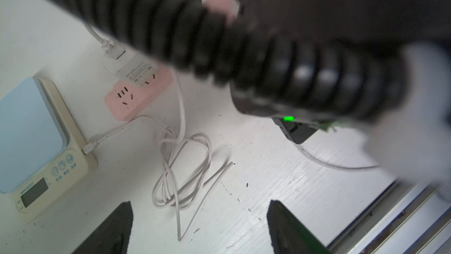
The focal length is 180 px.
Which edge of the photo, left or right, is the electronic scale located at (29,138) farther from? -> right
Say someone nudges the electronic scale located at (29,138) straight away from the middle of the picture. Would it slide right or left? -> left
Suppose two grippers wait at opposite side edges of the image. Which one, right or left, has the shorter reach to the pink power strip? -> left
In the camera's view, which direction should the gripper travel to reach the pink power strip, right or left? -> left
